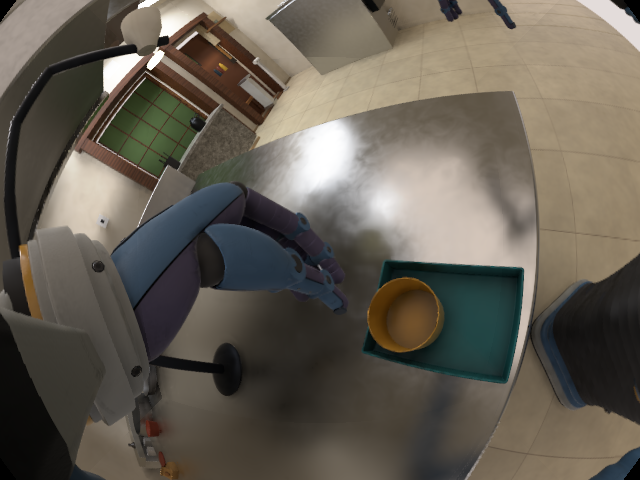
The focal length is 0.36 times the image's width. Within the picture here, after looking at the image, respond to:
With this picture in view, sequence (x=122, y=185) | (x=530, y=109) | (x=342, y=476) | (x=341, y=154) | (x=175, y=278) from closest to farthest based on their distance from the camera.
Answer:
(x=175, y=278)
(x=342, y=476)
(x=341, y=154)
(x=530, y=109)
(x=122, y=185)

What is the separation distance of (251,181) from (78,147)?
10.772ft

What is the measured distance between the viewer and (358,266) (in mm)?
520

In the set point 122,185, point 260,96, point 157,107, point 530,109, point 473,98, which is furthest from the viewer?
point 260,96

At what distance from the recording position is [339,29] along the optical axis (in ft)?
8.115

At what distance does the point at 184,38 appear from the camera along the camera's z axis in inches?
105.88

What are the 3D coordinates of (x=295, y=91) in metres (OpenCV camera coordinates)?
(-0.478, -2.896, 3.899)

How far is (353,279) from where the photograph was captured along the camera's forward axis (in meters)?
0.514

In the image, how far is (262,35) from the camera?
3.521 m

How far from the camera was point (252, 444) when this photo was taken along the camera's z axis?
46.9 cm

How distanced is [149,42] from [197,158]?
10.476 ft

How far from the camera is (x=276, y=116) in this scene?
3832 mm

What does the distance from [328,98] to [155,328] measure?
3518 mm

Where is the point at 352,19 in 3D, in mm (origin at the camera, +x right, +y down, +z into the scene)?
(463, -3143, 2245)

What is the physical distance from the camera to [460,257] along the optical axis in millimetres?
384

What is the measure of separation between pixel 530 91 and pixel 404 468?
2.461 meters

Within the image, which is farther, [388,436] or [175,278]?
[388,436]

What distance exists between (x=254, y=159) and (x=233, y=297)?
2.426ft

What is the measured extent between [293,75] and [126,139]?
390.4 cm

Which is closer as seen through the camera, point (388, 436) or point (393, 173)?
point (388, 436)

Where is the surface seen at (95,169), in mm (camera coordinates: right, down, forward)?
(-3292, -1034, 2172)

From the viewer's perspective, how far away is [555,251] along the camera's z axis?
79.5cm

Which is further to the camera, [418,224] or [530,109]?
[530,109]
